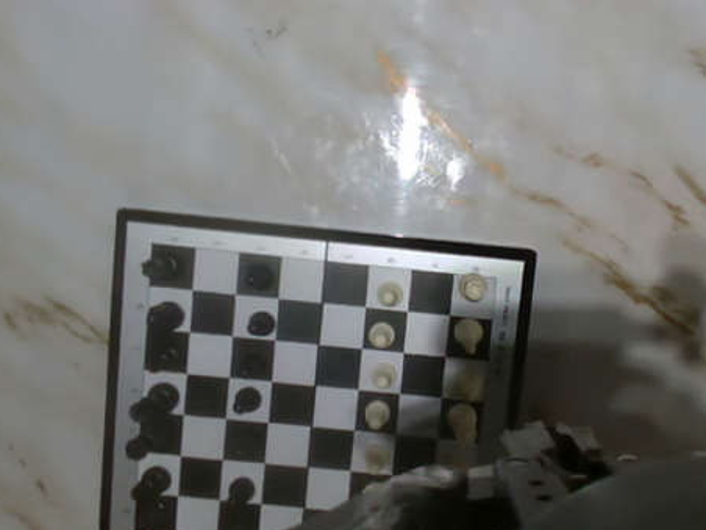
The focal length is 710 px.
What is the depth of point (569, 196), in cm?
38.1
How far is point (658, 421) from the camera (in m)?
0.392
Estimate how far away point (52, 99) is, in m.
0.377
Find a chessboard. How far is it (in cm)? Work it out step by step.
Location: (316, 346)
Opposite edges: (108, 385), (516, 413)
Apparent size = sqrt((516 - 108)^2 + (413 - 385)^2) = 409 px
Actual size ≈ 21.7 cm
Distance = focal length * actual size / apparent size = 710 * 21.7 / 409 = 37.7 cm
